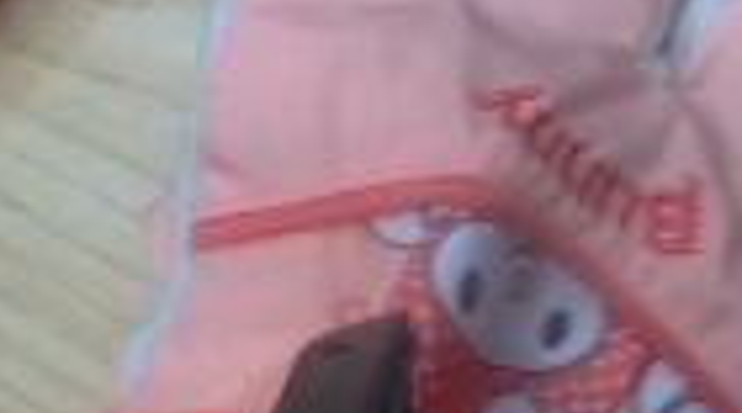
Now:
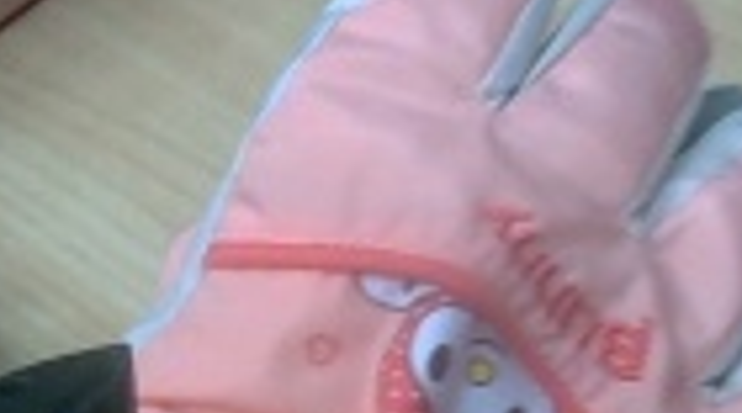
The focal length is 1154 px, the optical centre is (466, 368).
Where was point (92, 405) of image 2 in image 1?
on the gripper
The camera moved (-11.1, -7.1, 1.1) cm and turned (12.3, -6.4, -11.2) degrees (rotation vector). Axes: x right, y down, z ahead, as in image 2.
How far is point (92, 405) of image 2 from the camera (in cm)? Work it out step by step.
In image 1: it moves with the camera, so can't triangulate
Estimated depth ≈ 8.7 cm
